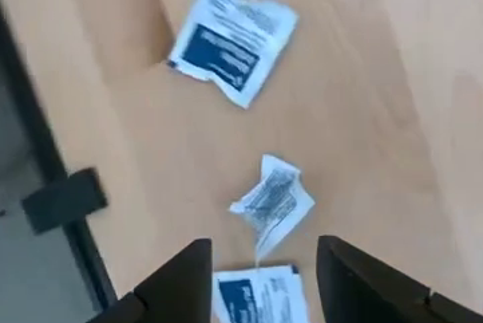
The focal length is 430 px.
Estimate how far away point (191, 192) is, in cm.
22.5
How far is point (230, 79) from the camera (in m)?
0.202
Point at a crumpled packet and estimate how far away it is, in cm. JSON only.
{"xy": [272, 200], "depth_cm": 20.7}
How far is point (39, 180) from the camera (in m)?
0.254
